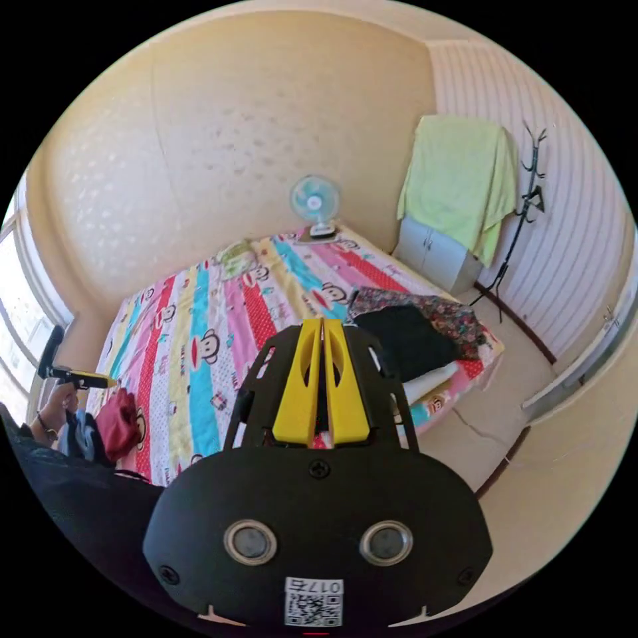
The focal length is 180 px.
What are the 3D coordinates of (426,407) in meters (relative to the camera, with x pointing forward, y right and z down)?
(0.415, 0.288, 0.213)

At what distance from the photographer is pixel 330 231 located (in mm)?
1128

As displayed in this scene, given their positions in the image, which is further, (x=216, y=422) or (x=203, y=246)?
(x=203, y=246)

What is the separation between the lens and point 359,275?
827 millimetres

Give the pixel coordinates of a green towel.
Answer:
[458,176]

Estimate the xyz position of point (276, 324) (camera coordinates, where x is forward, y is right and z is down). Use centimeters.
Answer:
(67.1, -15.4, -1.0)

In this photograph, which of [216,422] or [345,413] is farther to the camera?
[216,422]

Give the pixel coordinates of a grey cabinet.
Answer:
[435,256]

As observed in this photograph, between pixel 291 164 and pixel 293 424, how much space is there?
1452 millimetres

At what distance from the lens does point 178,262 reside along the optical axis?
1.121 m

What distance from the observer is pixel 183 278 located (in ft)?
3.544

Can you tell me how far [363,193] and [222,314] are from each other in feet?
3.942

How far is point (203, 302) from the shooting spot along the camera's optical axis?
0.847m

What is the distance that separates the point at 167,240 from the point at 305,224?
1.046 metres

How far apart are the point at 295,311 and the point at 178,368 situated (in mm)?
511

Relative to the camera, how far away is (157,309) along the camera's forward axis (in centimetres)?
87.2

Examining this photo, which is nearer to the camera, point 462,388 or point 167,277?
point 462,388

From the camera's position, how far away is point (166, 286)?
104.8cm

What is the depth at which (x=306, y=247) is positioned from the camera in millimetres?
1082
